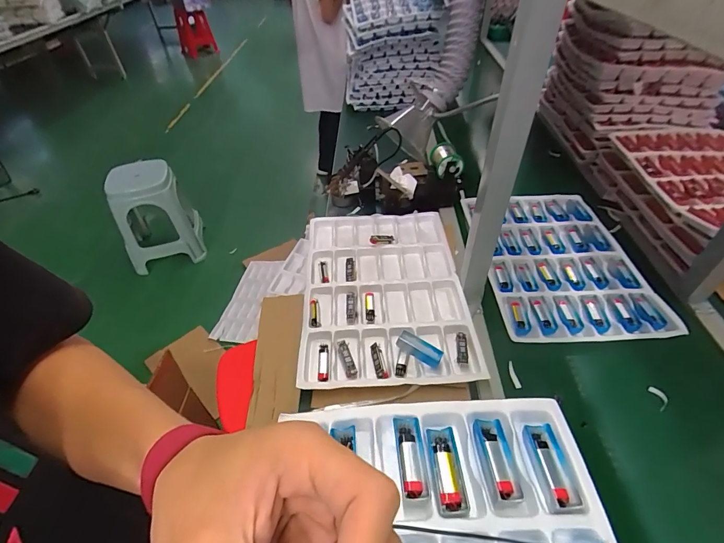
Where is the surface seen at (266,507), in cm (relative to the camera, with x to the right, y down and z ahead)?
(-3.6, 9.0, 14.4)

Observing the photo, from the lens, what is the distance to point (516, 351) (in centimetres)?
68.9

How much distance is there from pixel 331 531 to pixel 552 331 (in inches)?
25.73

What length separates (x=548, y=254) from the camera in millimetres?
838

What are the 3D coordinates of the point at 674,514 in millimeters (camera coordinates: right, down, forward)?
(444, 345, 540)

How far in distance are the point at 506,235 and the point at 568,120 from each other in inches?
23.48

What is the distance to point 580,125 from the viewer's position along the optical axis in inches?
42.51

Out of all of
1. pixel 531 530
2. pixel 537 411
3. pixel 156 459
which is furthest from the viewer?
pixel 537 411

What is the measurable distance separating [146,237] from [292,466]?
2144mm

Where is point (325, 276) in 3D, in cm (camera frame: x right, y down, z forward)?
(-7.7, 1.0, 79.3)

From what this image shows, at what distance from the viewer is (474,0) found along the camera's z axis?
0.846 m

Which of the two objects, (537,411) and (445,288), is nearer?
(537,411)

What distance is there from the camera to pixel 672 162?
2.853ft

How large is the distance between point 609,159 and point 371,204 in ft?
2.130

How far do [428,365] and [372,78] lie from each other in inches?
42.73

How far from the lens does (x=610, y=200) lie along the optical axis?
98.8 centimetres

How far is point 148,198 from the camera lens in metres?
1.695

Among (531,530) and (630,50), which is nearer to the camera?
(531,530)

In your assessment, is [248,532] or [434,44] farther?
[434,44]

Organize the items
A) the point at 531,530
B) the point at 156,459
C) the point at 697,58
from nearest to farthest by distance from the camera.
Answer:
the point at 156,459 < the point at 531,530 < the point at 697,58

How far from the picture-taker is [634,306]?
72.0 cm

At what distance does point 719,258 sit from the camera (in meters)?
0.675

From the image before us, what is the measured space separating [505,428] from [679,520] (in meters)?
0.364
